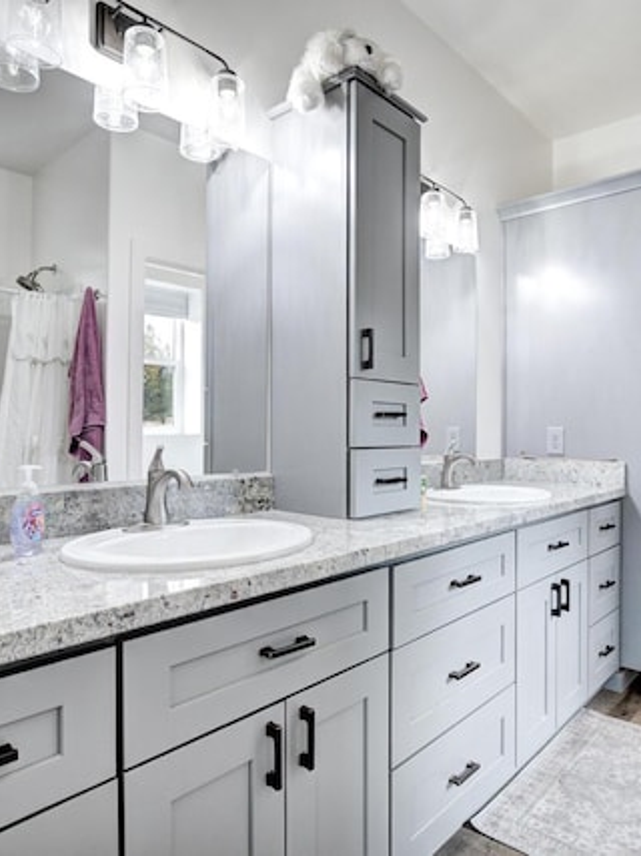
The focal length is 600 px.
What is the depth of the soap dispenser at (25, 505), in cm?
112.2
